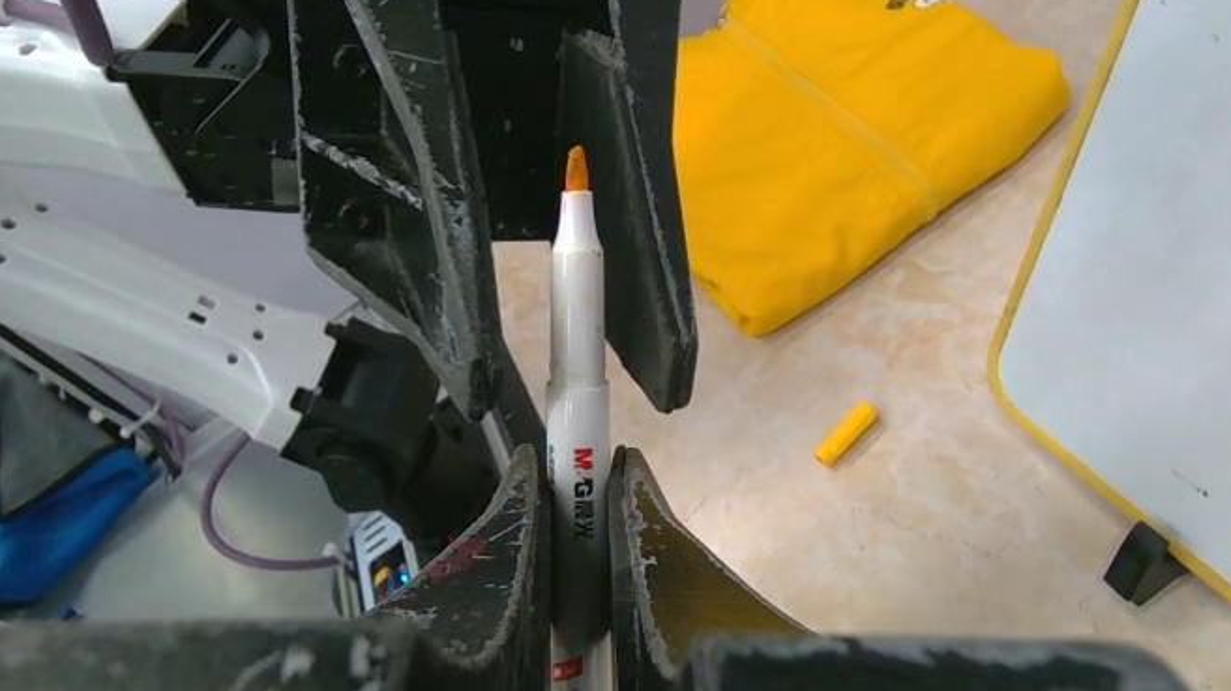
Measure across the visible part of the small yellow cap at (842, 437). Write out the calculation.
Physical size ≈ 4.0 cm
Opposite edges: (819, 461), (872, 408)
Size in the image = √((872 - 819)² + (461 - 408)²) = 75 px
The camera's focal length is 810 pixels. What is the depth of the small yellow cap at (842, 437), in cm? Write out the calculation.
Distance from the camera = focal length · physical size / size in the image = 810 · 4.0 / 75 = 43.2 cm
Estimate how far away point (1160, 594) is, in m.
0.325
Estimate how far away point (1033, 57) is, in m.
0.489
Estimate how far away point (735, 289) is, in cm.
50.8
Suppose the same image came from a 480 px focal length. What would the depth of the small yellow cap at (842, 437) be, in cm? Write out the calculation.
Distance from the camera = focal length · physical size / size in the image = 480 · 4.0 / 75 = 25.6 cm
